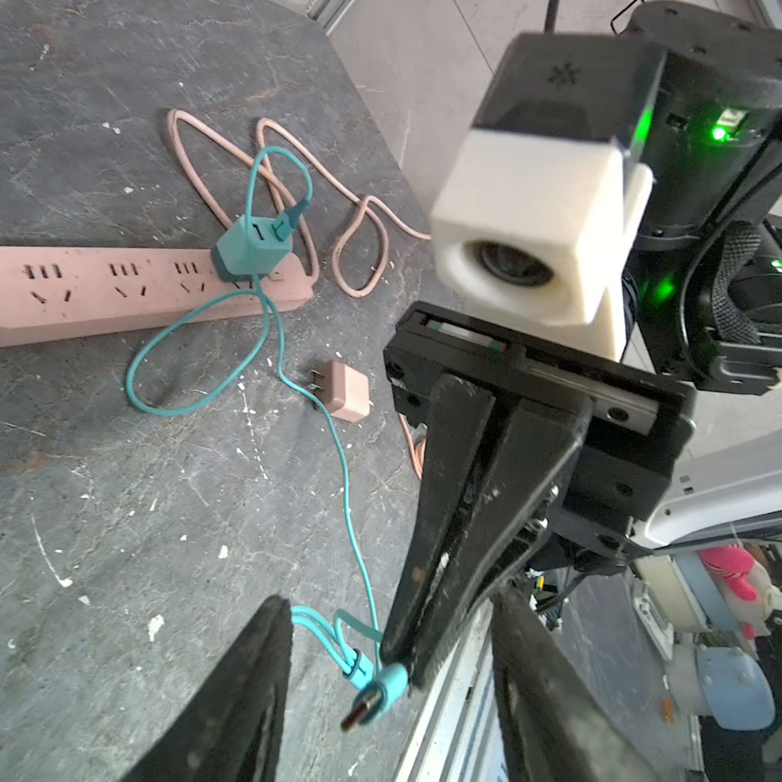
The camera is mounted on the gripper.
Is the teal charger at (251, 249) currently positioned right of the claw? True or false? False
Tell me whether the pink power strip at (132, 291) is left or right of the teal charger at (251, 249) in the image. Left
